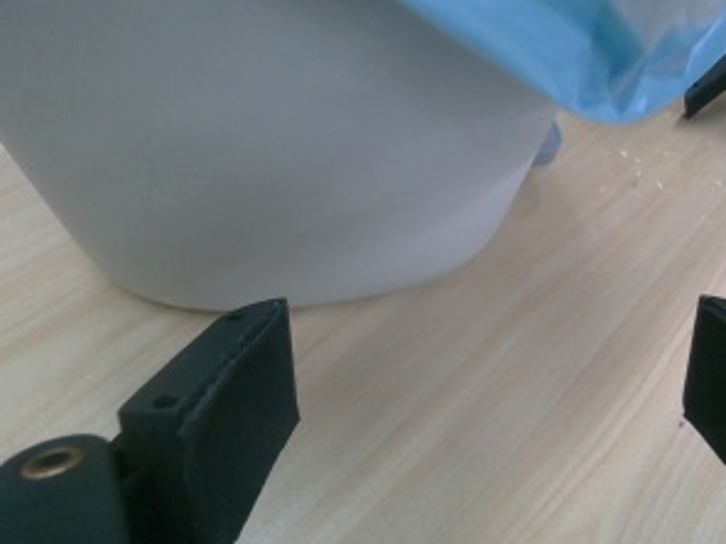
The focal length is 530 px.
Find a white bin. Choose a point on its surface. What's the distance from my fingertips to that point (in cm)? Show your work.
Where the fingertips would meet: pixel (484, 329), depth ≈ 11.4 cm
White bin: pixel (288, 136), depth ≈ 13.5 cm
Forward = object depth - fingertip depth = 13.5 - 11.4 = 2.1 cm
Right of the fingertips ≈ -4.8 cm
Down from the fingertips ≈ -4.8 cm
Straight-line distance = sqrt(forward^2 + right^2 + down^2) = sqrt(2.1^2 + (-4.8)^2 + (-4.8)^2) = 7.1 cm
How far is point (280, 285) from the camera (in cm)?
19.7
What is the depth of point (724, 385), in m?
0.087
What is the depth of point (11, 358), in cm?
18.6
